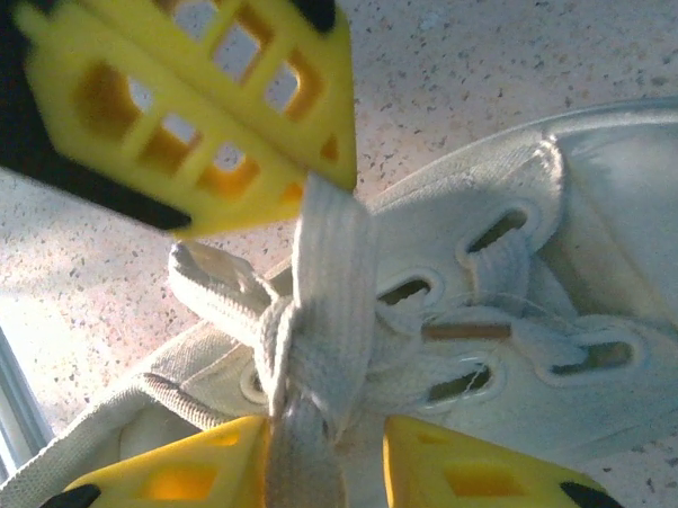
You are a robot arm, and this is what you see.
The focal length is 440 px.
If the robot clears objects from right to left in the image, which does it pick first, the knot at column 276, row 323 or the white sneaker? the white sneaker
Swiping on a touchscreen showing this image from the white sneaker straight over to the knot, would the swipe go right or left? left
